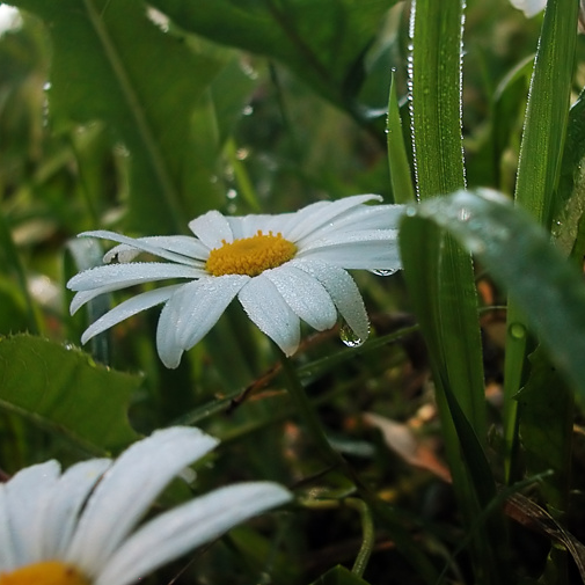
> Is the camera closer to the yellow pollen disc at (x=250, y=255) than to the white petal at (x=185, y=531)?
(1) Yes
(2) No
(2) No
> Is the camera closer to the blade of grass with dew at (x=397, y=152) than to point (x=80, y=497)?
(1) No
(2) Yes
(1) No
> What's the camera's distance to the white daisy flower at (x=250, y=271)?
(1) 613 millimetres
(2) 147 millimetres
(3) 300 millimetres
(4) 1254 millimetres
(2) 147 millimetres
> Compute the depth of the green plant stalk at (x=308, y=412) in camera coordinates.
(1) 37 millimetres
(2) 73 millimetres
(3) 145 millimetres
(3) 145 millimetres
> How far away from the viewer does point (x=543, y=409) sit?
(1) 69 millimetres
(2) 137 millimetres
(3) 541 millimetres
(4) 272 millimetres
(2) 137 millimetres
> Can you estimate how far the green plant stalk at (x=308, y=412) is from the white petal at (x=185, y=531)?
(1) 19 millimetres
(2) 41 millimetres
(2) 41 millimetres
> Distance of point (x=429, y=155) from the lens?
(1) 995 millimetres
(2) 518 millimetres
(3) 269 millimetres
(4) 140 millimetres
(4) 140 millimetres
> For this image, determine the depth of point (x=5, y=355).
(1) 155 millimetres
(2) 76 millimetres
(1) 155 millimetres
